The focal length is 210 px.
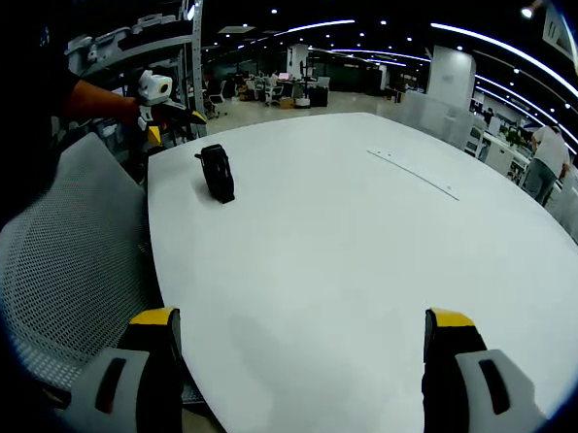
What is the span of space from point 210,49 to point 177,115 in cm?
653.3

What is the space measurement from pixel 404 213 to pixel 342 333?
0.26m

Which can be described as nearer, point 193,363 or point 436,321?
point 436,321

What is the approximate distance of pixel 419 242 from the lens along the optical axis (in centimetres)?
28.7

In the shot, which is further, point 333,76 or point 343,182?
point 333,76

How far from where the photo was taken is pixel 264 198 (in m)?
0.37

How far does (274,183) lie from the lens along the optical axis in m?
0.41

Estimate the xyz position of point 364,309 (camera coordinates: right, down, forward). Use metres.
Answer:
(0.086, 0.107, 0.208)

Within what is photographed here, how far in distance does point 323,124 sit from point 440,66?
5376 millimetres

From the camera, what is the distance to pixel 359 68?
16.274 ft

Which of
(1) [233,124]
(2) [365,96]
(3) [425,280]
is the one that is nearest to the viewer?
(3) [425,280]

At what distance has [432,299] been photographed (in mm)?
206

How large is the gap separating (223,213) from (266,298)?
177 millimetres

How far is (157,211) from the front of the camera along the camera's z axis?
0.34 metres

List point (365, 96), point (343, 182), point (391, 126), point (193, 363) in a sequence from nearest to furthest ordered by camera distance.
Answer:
point (193, 363) < point (343, 182) < point (391, 126) < point (365, 96)

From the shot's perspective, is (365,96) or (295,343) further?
(365,96)

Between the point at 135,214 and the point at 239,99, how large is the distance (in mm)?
5688

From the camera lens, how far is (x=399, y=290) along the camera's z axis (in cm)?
22.3

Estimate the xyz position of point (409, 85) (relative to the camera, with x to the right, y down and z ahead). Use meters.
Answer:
(3.495, -3.849, 4.376)

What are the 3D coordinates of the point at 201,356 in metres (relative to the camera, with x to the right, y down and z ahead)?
(-0.092, 0.145, 0.163)

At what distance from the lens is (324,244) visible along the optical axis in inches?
11.36

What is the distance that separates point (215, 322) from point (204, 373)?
0.06 metres

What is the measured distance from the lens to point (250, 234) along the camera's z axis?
0.993ft
